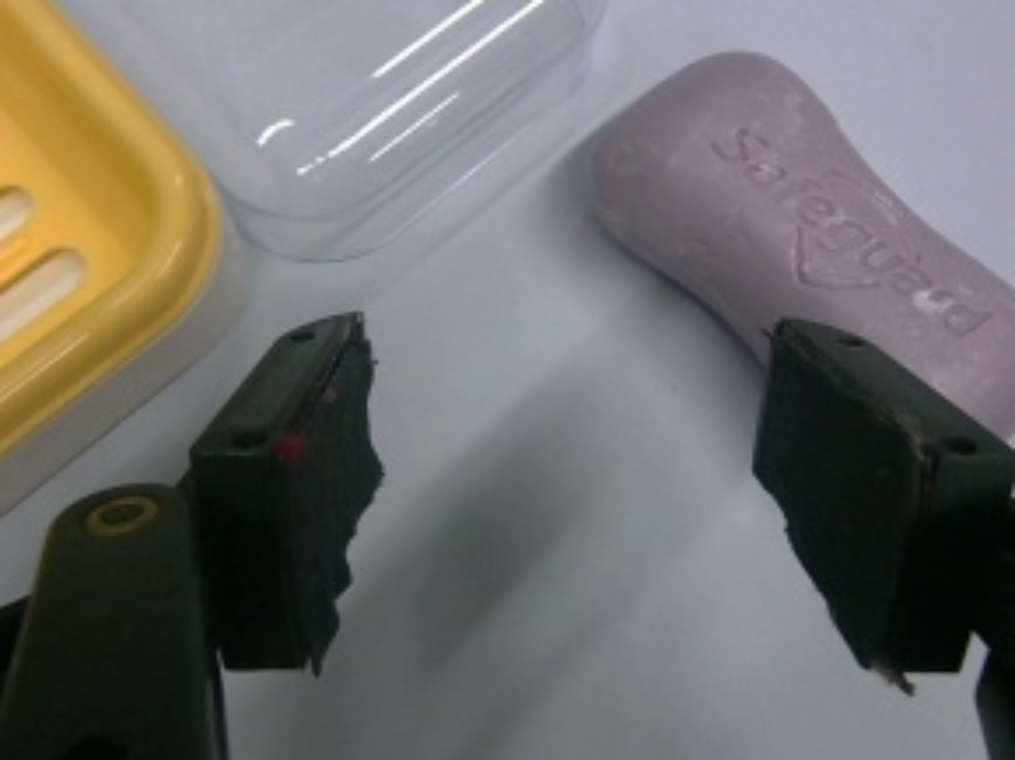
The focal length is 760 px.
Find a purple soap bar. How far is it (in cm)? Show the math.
Location: (740, 194)
Endpoints: (747, 341), (890, 197)
Apparent span = sqrt((890 - 747)**2 + (341 - 197)**2) = 203 px
Actual span ~ 3.6 cm
Distance = focal length * actual span / apparent span = 760 * 3.6 / 203 = 13.5 cm
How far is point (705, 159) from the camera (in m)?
0.14
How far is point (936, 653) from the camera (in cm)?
7.5
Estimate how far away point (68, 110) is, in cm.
13.9
